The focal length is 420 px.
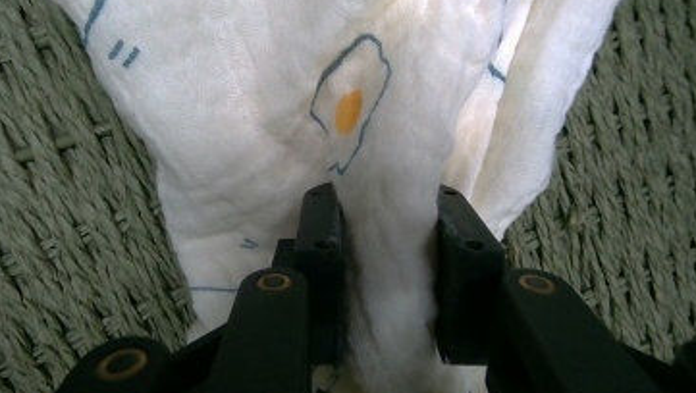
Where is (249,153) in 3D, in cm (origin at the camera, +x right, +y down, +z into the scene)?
(-2.2, -1.0, 9.4)

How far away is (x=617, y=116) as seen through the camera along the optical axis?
0.13m

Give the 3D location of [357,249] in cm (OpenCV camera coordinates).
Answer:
(0.2, 1.1, 8.8)

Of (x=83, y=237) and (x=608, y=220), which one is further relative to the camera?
(x=608, y=220)

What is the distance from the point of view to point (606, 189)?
0.13 meters

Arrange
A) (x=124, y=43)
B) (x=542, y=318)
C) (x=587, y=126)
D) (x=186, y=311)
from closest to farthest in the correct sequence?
1. (x=542, y=318)
2. (x=124, y=43)
3. (x=186, y=311)
4. (x=587, y=126)

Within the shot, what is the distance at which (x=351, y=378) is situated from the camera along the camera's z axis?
0.301 feet

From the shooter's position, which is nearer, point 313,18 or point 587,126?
point 313,18

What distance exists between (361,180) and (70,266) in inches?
3.38

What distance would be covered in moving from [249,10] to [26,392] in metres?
0.12

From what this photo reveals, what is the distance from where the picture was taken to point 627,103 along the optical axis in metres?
0.13

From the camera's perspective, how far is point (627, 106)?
0.13m

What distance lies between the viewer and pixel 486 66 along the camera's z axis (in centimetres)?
9.7

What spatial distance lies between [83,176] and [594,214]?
15.3cm

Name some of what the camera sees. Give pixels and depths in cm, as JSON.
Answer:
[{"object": "cloth", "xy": [359, 104], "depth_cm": 9.0}]

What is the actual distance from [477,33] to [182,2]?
63 mm

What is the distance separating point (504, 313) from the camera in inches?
2.82

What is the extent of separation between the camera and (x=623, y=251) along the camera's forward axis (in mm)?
138
